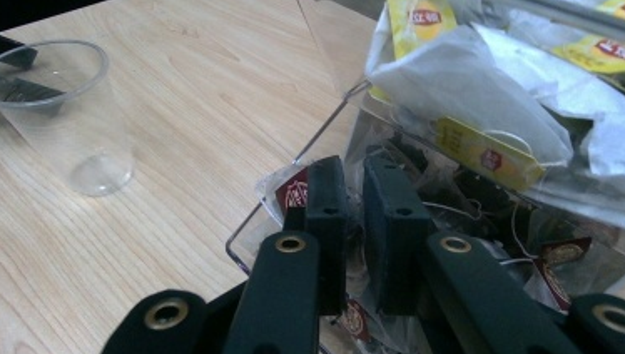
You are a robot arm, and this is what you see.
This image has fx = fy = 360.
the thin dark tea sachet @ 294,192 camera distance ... 5.0 inches
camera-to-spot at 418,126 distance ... 4.7 inches
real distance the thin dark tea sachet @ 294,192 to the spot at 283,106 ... 9.3 inches
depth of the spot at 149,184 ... 11.0 inches
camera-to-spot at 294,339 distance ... 2.0 inches
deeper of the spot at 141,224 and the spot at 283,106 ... the spot at 283,106
